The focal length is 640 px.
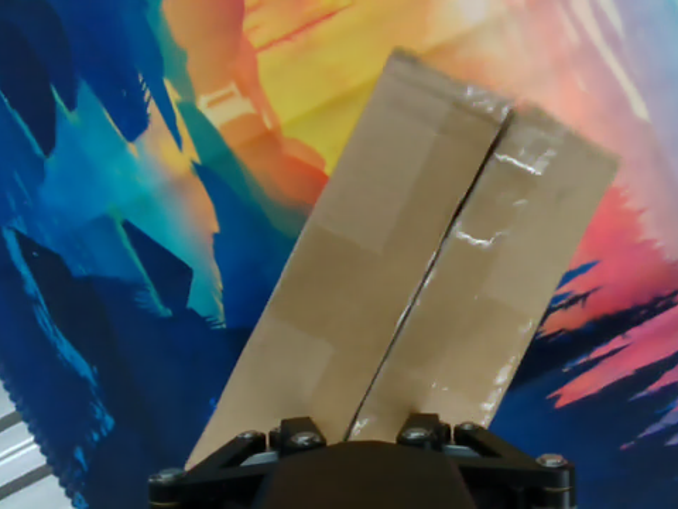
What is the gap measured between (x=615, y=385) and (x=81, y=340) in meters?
0.352

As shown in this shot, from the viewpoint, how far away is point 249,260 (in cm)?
41.9

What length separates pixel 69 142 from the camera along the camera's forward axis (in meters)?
0.417

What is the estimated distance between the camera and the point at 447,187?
0.266 metres

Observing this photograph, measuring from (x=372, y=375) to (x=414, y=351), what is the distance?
21 millimetres

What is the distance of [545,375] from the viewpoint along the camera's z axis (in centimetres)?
41.8

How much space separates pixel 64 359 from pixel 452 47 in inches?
12.69

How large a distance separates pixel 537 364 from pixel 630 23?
0.228 m

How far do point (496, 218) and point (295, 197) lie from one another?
0.179 m

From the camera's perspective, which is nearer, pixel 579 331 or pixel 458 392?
pixel 458 392

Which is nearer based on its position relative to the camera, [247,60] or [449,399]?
[449,399]

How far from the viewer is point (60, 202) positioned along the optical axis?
41.9 cm

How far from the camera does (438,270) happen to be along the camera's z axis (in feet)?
0.871

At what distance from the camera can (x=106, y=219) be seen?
1.375ft

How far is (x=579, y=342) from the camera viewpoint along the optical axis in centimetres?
41.6

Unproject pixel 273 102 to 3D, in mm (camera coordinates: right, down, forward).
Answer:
(-42, -97, 413)

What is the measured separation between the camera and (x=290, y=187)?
0.416 metres

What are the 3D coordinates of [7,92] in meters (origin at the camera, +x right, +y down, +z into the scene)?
(-0.209, -0.102, 0.416)

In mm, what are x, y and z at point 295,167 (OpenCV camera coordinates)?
(-28, -56, 415)

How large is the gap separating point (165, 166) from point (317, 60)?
11.8 cm

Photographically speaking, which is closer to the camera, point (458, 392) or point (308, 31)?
point (458, 392)
